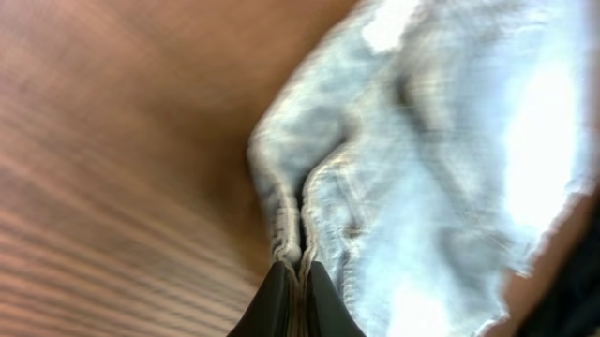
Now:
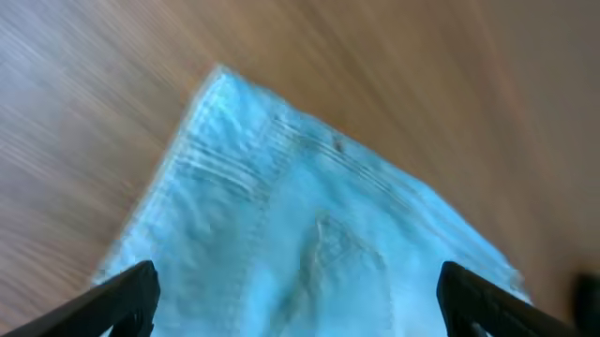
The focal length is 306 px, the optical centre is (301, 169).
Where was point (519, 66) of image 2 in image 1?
out of view
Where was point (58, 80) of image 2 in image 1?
out of view
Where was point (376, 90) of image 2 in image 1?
out of view
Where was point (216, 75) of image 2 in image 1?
out of view
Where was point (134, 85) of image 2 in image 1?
out of view
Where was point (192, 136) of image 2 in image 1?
out of view
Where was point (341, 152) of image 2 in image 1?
out of view
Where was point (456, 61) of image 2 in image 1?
out of view
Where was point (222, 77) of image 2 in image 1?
out of view
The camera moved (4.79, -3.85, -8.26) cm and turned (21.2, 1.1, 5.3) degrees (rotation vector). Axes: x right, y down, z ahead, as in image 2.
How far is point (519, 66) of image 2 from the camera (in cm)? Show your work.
Match in image 1: out of view, so can't triangulate
Estimated depth ≈ 43.5 cm
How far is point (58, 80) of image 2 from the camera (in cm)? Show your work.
Match in image 1: out of view, so can't triangulate
Estimated depth ≈ 16.6 cm
